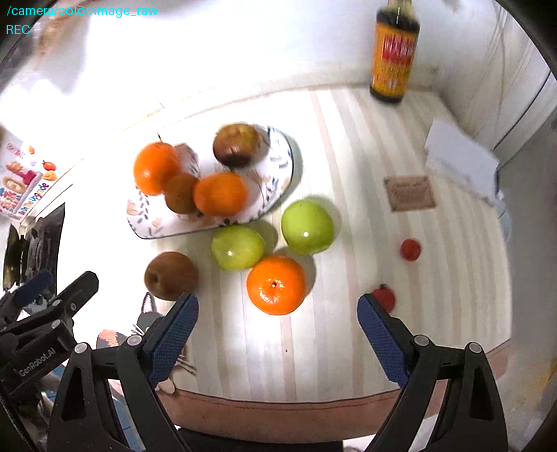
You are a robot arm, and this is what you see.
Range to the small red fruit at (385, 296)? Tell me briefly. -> About 204 mm.
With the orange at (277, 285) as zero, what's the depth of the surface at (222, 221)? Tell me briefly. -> Roughly 55 mm farther from the camera.
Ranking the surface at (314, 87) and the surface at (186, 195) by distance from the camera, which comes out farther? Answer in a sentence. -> I'd go with the surface at (314, 87).
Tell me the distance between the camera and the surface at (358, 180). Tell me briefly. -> Around 261 mm.
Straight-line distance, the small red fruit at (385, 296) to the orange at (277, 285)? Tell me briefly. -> Somewhere around 117 mm.
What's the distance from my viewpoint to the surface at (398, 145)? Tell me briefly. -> Somewhere near 263 mm.
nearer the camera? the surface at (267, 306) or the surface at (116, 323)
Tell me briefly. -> Looks like the surface at (267, 306).
